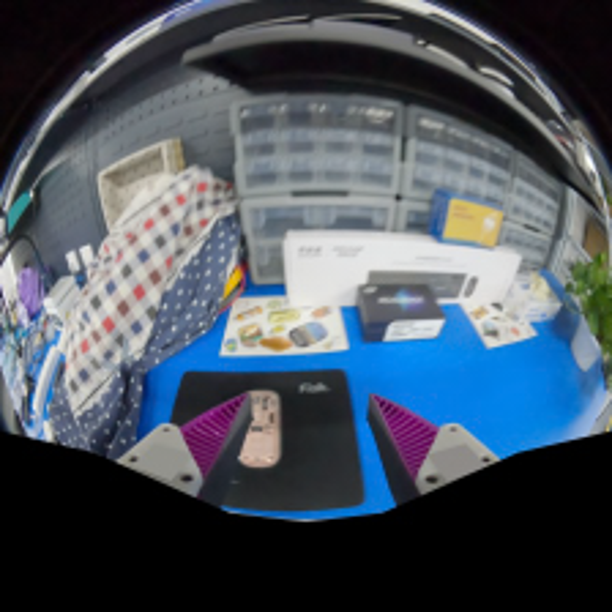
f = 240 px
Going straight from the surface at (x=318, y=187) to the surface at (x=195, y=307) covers 29.4 centimeters.
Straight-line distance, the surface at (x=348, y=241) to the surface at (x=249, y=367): 25.6 centimeters.
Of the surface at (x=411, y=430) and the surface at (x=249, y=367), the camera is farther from the surface at (x=249, y=367).
